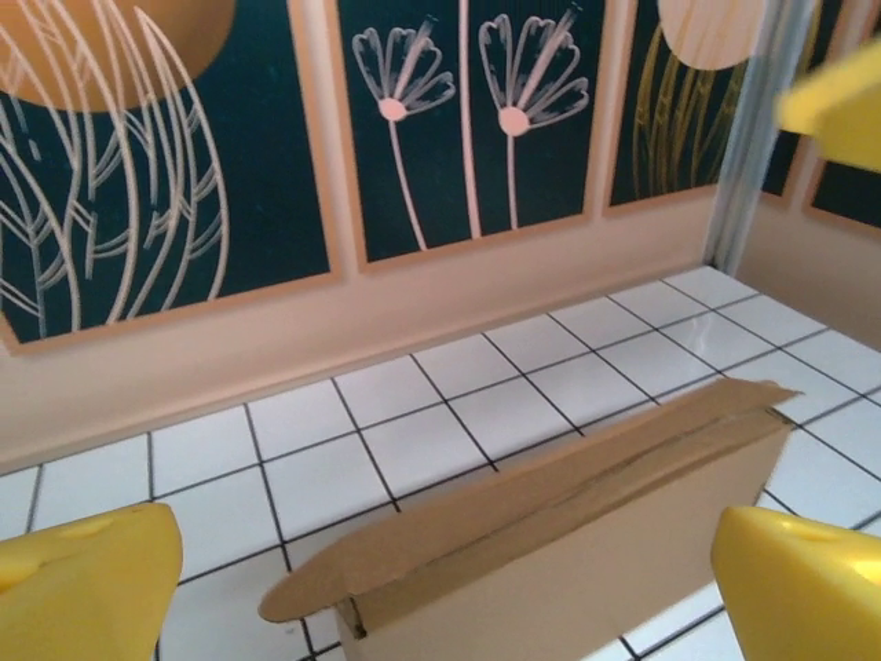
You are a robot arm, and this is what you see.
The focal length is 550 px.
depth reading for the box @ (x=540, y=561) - 28 cm
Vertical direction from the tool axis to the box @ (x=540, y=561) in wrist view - down
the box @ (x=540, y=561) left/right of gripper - right
